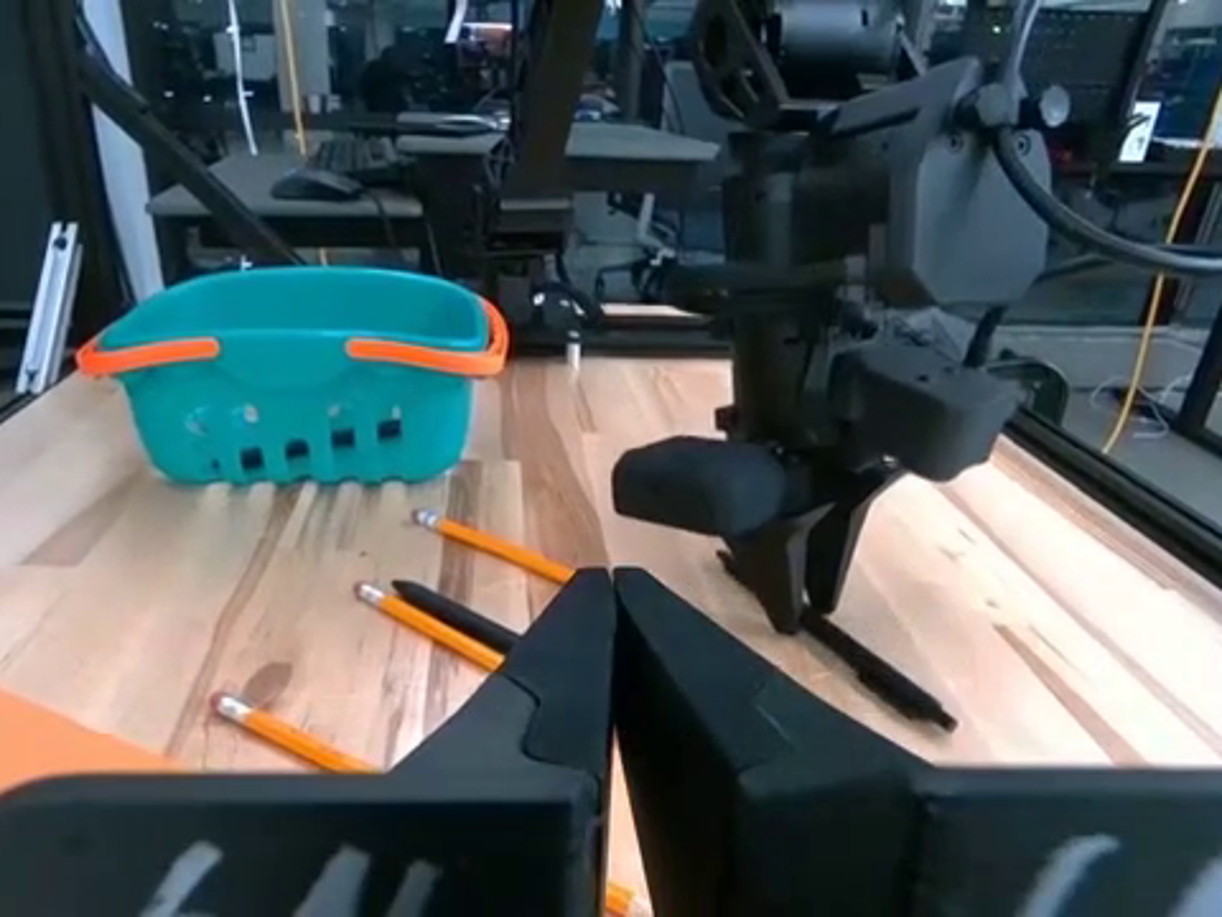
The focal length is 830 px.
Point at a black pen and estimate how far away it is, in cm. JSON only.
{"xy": [426, 599], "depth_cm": 39.6}
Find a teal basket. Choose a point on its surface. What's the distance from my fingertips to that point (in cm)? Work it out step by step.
Where the fingertips would meet: pixel (616, 600), depth ≈ 10.9 cm
Teal basket: pixel (296, 370), depth ≈ 44.7 cm
Ahead = object depth - fingertip depth = 44.7 - 10.9 = 33.8 cm
Right of the fingertips ≈ -14.1 cm
Down from the fingertips ≈ -6.7 cm
Total distance = √(ahead² + right² + down²) = √(33.8² + (-14.1)² + (-6.7)²) = 37.2 cm
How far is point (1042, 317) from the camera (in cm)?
352.5
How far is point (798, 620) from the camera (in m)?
0.383
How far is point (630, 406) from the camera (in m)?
0.640
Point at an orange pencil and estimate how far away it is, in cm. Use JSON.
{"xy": [375, 597], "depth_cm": 39.7}
